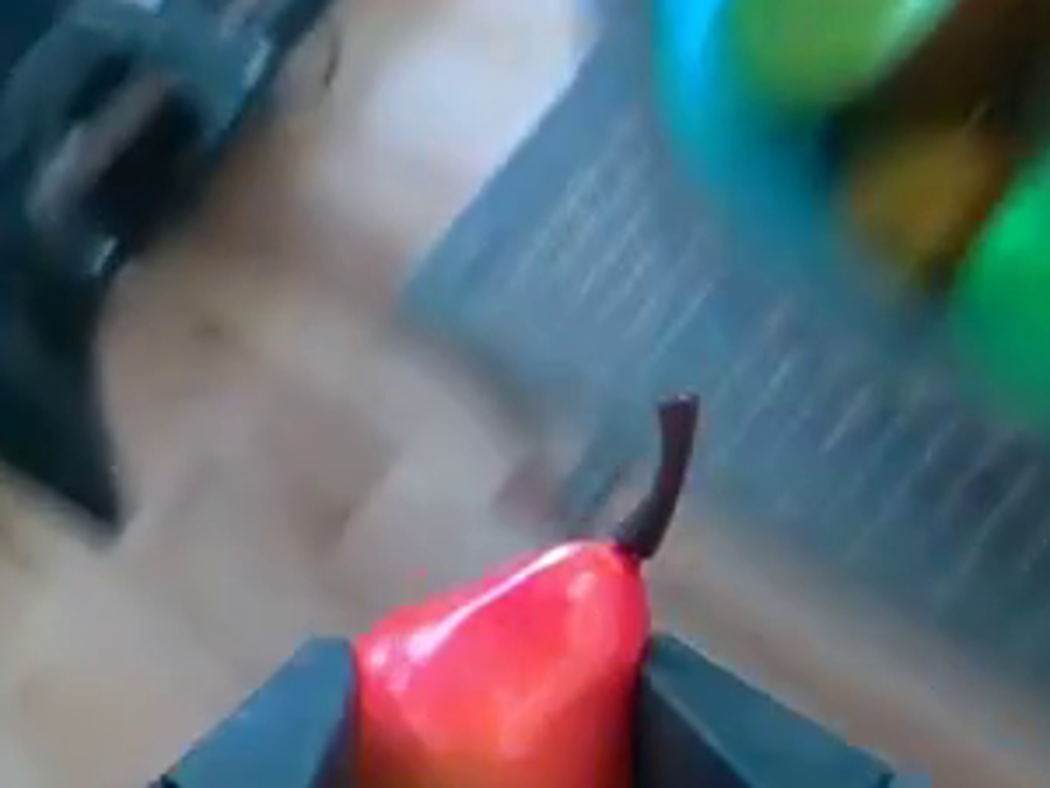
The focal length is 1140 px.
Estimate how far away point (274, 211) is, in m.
0.471
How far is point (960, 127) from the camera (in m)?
0.174
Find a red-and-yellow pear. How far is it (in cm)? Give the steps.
Position in the image: (502, 747)
Edge pixels: (367, 631), (641, 671)
Apparent size = √((641 - 367)² + (671 - 631)²) = 277 px
Physical size ≈ 2.5 cm
Distance = focal length × physical size / apparent size = 1140 × 2.5 / 277 = 10.3 cm
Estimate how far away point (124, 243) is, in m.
0.488
